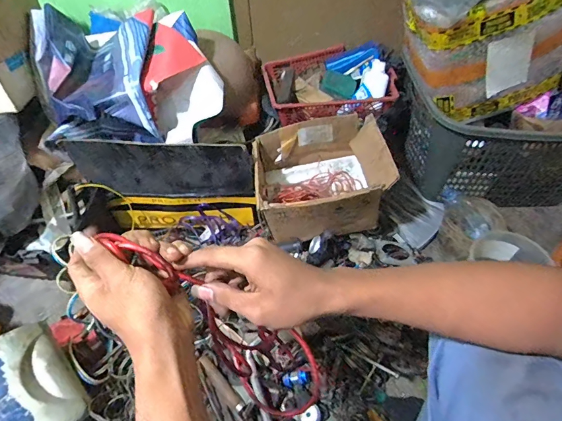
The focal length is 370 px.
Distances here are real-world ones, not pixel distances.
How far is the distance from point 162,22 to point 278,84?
1.120 ft

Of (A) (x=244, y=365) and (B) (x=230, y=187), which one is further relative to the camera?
(B) (x=230, y=187)

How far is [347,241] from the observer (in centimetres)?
93.6

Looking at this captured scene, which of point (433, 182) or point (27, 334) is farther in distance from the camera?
point (433, 182)

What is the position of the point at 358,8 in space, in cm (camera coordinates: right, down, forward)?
(20.9, -54.5, 97.3)

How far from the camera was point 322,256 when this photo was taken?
89.9 centimetres

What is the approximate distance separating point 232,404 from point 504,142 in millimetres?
812

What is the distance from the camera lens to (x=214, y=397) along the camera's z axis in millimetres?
717

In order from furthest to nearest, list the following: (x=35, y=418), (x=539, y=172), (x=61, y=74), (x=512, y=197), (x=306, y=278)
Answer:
1. (x=512, y=197)
2. (x=539, y=172)
3. (x=61, y=74)
4. (x=35, y=418)
5. (x=306, y=278)

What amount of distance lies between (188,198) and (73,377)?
1.462 feet

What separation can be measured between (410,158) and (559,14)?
17.80 inches

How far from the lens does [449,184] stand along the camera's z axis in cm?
100.9

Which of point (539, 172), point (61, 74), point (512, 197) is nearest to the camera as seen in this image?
point (61, 74)

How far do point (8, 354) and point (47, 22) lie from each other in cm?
62.4

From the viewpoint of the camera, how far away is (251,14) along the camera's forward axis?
1.001 metres

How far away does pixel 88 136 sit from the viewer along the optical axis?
0.822 metres

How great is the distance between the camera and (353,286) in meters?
0.356

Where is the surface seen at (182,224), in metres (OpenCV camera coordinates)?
(-0.268, 0.037, 1.034)

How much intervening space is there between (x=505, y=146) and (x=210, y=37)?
0.743 m

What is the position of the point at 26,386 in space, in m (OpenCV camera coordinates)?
(-0.418, 0.288, 0.645)

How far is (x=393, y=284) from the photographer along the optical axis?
1.182 feet

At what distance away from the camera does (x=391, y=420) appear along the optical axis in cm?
74.9

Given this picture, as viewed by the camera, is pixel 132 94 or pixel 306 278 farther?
pixel 132 94
